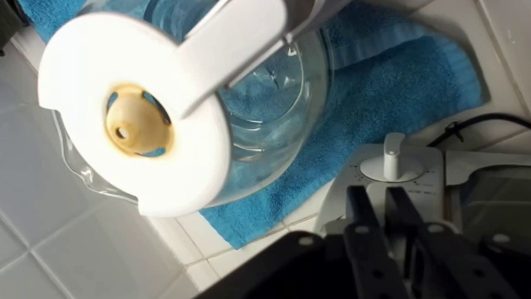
Prompt: How wide is the white lid, so I know how far to open the claw?
Response: Around 103 millimetres

Prompt: The white lid — depth?
Response: Around 179 millimetres

Prompt: what depth is the blue towel at (405, 83) at
Response: Around 286 millimetres

